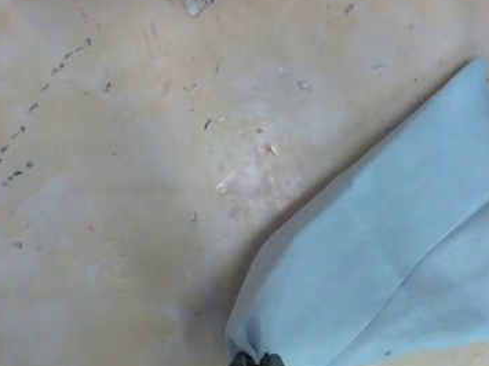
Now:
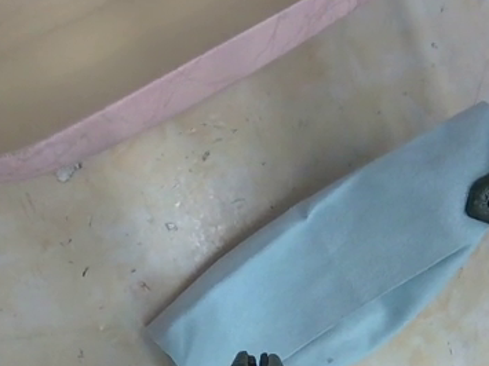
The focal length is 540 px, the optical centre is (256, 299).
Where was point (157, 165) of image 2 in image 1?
[296, 12]
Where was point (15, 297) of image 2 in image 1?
[131, 143]
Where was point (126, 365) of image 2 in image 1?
[242, 238]
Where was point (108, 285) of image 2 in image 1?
[230, 143]
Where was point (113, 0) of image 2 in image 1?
out of view
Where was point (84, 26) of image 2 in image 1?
out of view
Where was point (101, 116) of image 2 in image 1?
out of view
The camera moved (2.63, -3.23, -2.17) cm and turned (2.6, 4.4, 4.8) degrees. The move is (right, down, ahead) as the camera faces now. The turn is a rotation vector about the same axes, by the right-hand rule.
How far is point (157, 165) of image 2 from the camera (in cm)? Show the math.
Same point in image 1: (296, 12)
Lens distortion: small
Without the rotation = (296, 12) rotated by (-2.6, -4.4, -4.8) degrees = (232, 42)
Shift in y = 42 - 165 = -123 px
Pixels from centre = 42 - 299 = -257 px
Depth = (focal length * move down - pixels from centre * move ahead) / shift = (540 * (-3.23) - (-257) * (-2.17)) / (-123) = (-1744.2 - 557.69) / (-123) = -2301.89 / (-123) = 18.7 cm
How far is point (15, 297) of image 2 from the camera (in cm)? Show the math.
Same point in image 1: (131, 143)
Lens distortion: small
Without the rotation = (131, 143) rotated by (-2.6, -4.4, -4.8) degrees = (76, 179)
Shift in y = 179 - 297 = -118 px
Pixels from centre = 179 - 299 = -120 px
Depth = (focal length * move down - pixels from centre * move ahead) / shift = (540 * (-3.23) - (-120) * (-2.17)) / (-118) = (-1744.2 - 260.4) / (-118) = -2004.6 / (-118) = 17.0 cm
